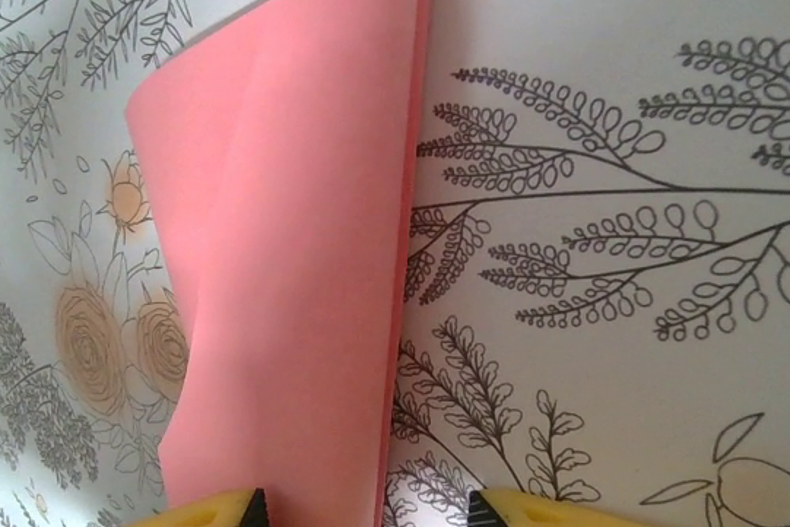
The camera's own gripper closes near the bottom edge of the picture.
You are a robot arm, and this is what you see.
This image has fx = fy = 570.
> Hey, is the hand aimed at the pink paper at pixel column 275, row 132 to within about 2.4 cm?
no
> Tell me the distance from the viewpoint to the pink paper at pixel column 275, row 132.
9.6 cm
